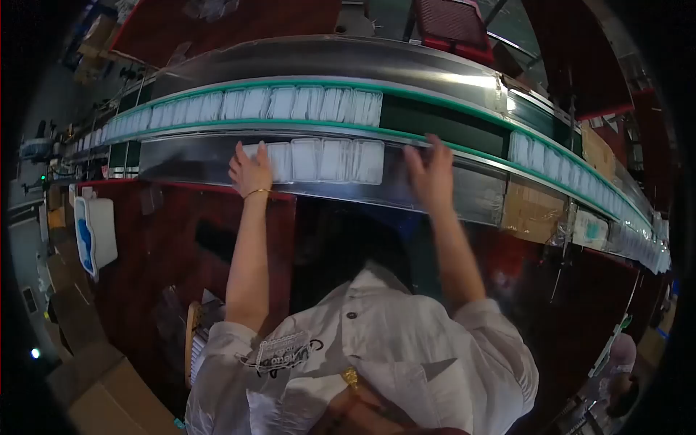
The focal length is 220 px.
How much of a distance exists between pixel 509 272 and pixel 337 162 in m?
0.664

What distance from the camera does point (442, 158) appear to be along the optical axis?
334mm

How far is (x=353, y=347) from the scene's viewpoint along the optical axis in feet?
0.679

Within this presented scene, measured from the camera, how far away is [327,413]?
0.451 feet

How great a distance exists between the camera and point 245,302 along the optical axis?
1.009 ft

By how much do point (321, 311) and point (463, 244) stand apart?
24.5cm

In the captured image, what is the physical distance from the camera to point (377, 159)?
1.308 feet

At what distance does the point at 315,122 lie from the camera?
1.298 feet

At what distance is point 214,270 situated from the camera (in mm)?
554

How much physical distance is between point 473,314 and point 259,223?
0.362 meters

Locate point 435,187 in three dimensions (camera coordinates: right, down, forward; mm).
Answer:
(145, -61, 331)

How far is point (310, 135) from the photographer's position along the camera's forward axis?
1.319ft

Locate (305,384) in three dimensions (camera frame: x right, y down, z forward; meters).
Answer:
(-0.032, 0.130, 0.147)

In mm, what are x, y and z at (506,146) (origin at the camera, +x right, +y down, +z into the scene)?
(365, -181, 382)

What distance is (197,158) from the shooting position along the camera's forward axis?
0.444 m
